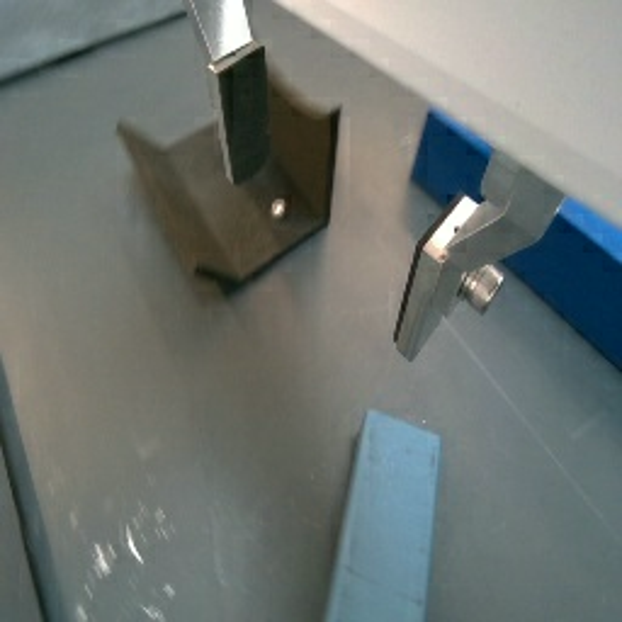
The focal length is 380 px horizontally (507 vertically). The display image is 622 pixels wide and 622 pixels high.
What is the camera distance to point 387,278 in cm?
26.5

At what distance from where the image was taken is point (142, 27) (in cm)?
38.0

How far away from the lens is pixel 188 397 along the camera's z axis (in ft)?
0.74

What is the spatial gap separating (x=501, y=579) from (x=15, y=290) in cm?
31.9

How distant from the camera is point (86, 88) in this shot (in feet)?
1.12

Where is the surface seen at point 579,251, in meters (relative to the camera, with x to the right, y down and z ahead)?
(0.167, -0.027, 0.228)

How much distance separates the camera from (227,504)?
20.1 cm

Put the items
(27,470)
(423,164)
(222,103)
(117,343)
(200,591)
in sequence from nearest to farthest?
(222,103) → (200,591) → (27,470) → (117,343) → (423,164)

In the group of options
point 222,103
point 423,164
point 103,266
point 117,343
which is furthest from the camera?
point 423,164

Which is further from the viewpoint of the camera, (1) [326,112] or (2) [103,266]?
(2) [103,266]

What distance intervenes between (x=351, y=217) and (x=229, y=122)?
0.15m

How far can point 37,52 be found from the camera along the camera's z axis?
0.34 m

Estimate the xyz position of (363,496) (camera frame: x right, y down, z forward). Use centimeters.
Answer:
(2.8, 6.6, 17.9)

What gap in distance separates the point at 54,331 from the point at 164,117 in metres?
0.17

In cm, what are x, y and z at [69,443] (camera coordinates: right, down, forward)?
(-13.2, 5.6, 21.1)

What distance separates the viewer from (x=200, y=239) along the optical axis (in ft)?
0.80

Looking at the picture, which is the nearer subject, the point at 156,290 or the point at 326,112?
the point at 326,112

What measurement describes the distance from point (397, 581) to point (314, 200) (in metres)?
0.19

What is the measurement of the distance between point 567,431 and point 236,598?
200 millimetres

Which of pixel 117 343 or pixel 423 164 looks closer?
pixel 117 343

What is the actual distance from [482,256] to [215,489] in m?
0.16

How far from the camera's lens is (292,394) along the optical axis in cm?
22.7

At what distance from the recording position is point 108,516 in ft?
0.64
